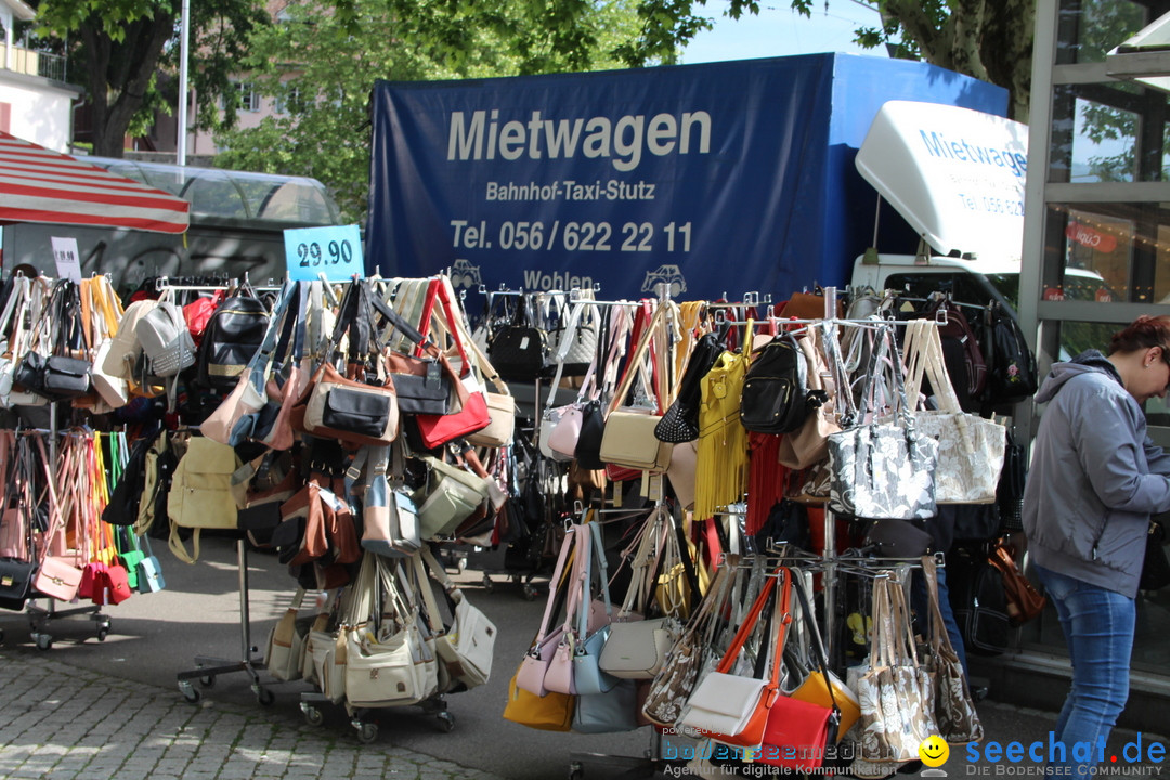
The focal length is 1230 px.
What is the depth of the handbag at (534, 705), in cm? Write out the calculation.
Edge pixels: (508, 694), (573, 716)
Physical span ≈ 27.7 cm
Span in pixels = √((573 - 508)² + (716 - 694)²) = 69 px
Depth = focal length × physical span / span in pixels = 1230 × 27.7 / 69 = 493.8 cm
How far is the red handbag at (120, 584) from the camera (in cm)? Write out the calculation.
Edge pixels: (116, 563), (116, 605)
Physical span ≈ 24.0 cm
Span in pixels = 605 - 563 = 42 px
Depth = focal length × physical span / span in pixels = 1230 × 24.0 / 42 = 702.9 cm
